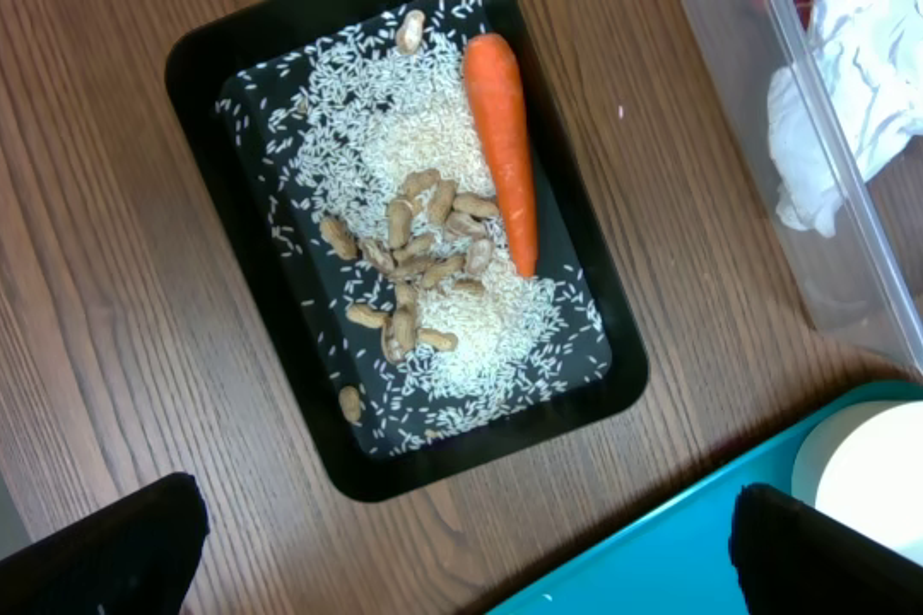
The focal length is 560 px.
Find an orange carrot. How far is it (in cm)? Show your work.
Location: (493, 77)
Edges: (486, 159), (528, 151)
Apparent size = √((528 − 486)² + (159 − 151)²) = 43 px
Real size ≈ 2.3 cm
Depth = focal length × real size / apparent size = 560 × 2.3 / 43 = 30.0 cm
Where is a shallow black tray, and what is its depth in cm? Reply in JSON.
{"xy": [265, 31], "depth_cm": 30.4}
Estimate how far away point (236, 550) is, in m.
0.350
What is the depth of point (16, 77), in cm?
32.6
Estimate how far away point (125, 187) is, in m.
0.330
